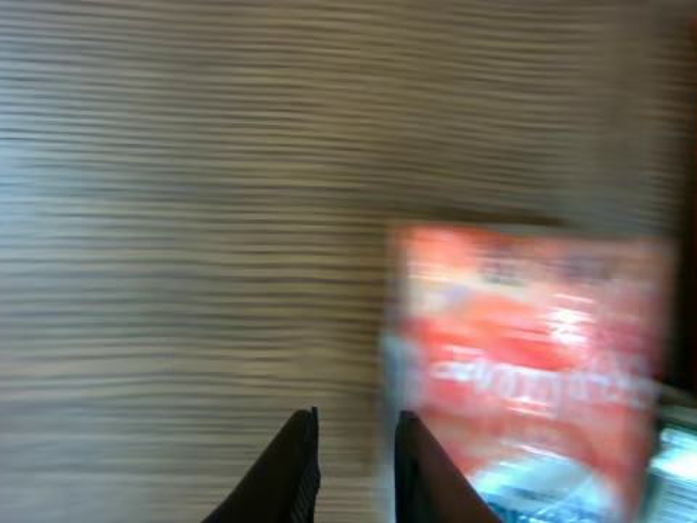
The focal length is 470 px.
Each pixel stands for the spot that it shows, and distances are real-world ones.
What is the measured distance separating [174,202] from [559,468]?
0.11 metres

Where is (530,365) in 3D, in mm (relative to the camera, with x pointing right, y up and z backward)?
(41, -23, -104)

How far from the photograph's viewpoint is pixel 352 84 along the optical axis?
114 millimetres

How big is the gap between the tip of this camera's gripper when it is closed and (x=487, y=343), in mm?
35

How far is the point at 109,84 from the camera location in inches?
4.34

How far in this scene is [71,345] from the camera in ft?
0.39

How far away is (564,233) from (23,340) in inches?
5.52

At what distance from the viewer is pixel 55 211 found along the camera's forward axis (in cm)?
11.4

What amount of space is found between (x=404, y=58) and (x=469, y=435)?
8.9 cm

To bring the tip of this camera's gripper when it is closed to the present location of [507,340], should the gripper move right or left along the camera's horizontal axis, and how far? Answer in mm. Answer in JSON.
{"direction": "right", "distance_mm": 34}

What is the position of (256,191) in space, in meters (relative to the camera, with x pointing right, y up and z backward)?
(-0.023, 0.017, -0.116)

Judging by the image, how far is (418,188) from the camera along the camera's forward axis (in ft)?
0.39

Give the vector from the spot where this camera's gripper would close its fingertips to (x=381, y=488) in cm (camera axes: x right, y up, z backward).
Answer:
(0.8, -2.8, -3.5)

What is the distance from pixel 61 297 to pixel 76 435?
0.119ft

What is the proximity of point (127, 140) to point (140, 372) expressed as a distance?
0.190 feet

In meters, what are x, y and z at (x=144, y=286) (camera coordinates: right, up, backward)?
(-0.051, -0.006, -0.117)

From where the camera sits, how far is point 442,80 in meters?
0.12

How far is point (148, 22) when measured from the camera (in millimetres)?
109

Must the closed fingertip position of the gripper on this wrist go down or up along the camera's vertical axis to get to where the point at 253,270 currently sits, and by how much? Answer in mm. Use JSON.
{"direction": "up", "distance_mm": 32}

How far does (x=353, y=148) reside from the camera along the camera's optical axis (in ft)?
0.38

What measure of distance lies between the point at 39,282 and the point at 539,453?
125 millimetres

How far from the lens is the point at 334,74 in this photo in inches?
4.45
